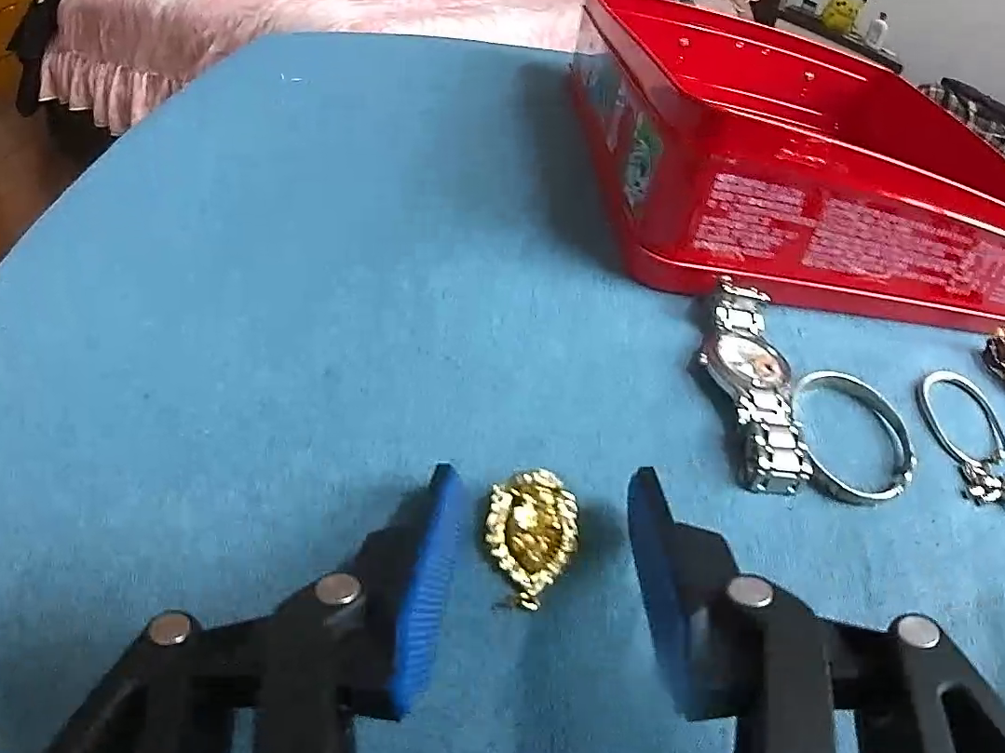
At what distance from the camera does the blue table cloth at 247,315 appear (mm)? 151
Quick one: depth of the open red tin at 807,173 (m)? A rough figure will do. 0.16
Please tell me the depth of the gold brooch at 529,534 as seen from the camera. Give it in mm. 114
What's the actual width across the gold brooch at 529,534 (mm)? 20
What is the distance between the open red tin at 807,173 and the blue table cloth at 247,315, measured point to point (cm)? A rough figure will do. 17
